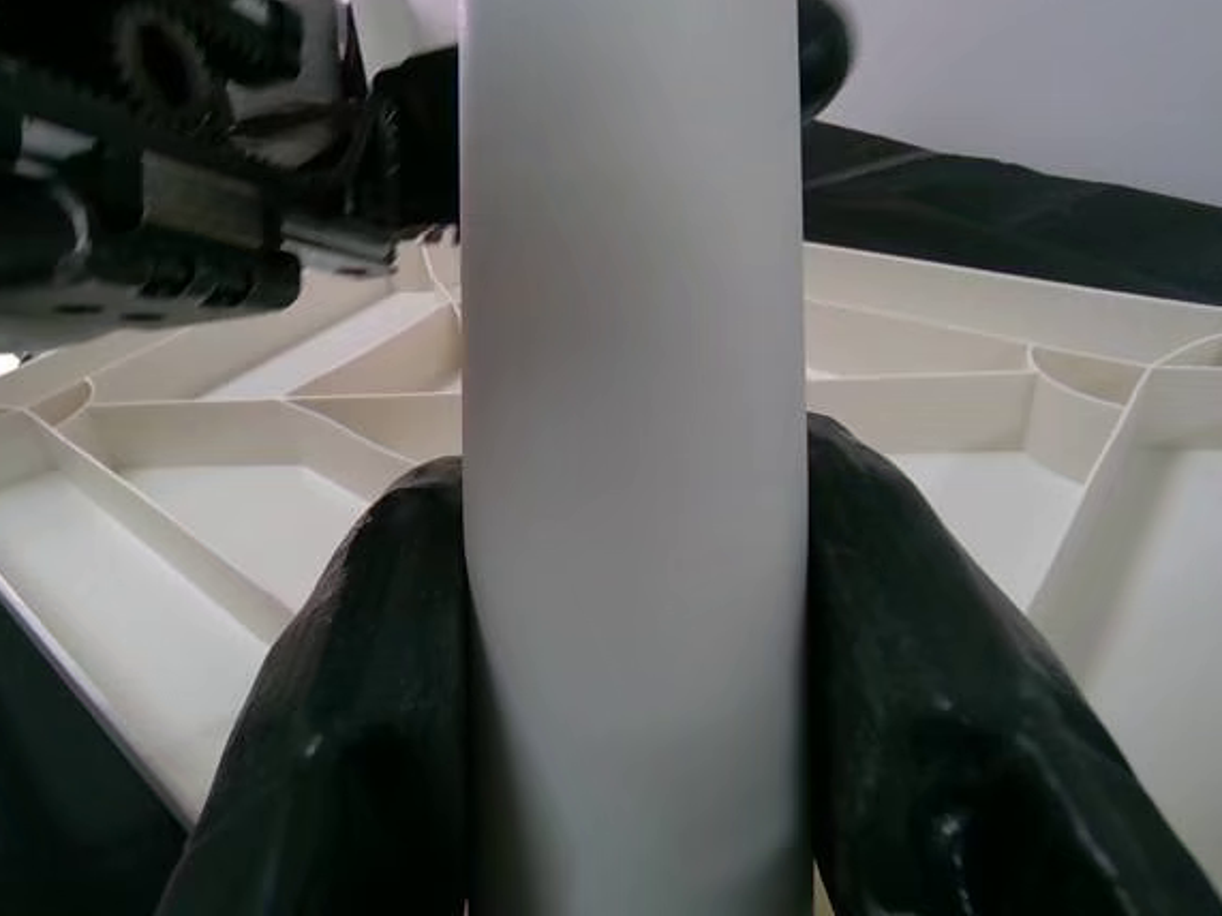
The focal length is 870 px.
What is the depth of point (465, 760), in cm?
6.2
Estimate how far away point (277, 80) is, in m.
0.122
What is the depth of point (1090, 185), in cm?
50.9
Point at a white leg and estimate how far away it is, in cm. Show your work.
Position in the image: (630, 65)
Edges: (465, 403), (801, 400)
Apparent span = √((801 − 465)² + (403 − 400)²) = 336 px
Actual span ≈ 2.6 cm
Depth = focal length × actual span / apparent span = 870 × 2.6 / 336 = 6.7 cm
